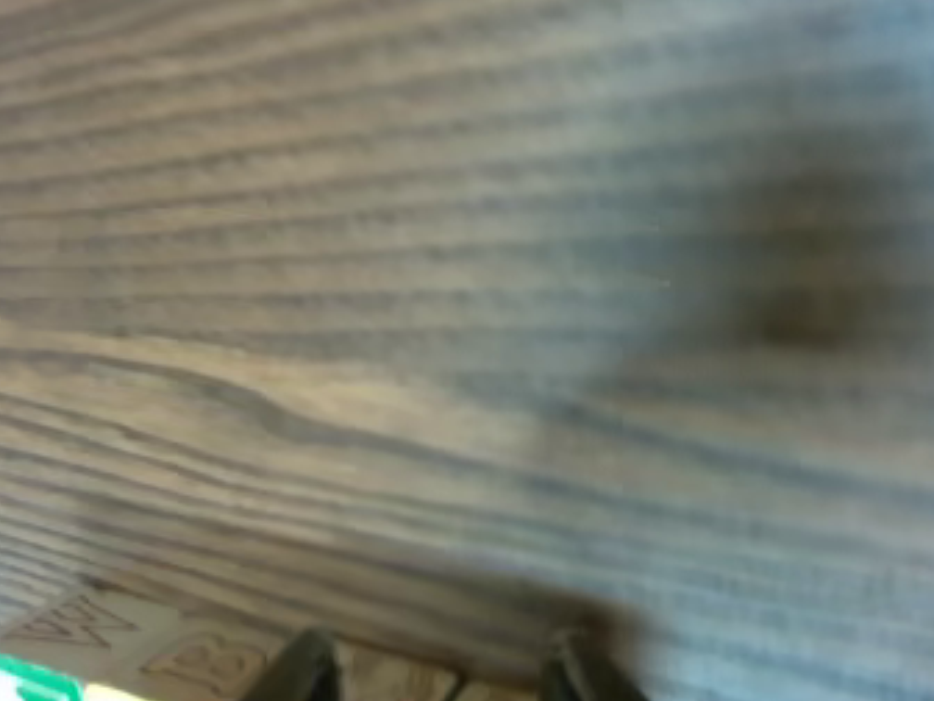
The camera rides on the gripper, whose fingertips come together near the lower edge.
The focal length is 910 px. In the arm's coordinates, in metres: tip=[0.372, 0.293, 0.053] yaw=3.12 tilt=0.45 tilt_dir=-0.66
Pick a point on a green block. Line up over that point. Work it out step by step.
Green block: at (20, 699)
Spot straight below the gripper: (568, 505)
Gap right in the image ≈ -0.094 m
Gap up in the image ≈ -0.040 m
Image right, in the arm's axes = (cos(yaw), sin(yaw)) = (cos(3.12), sin(3.12)) = (-1.000, 0.022)
Image up, in the arm's axes = (-sin(yaw), cos(yaw)) = (-0.022, -1.000)
Move = gap right × image right + gap up × image up = -0.094 × (-1.000, 0.022) + (-0.040) × (-0.022, -1.000) = (0.095, 0.038) m
New position = tip + move = (0.372, 0.293) + (0.095, 0.038) = (0.467, 0.331) m
Length of the move = √(0.095² + 0.038²) = 0.102 m
Lined up already (within 0.02 m)? 0.102 ≥ 0.02, so no
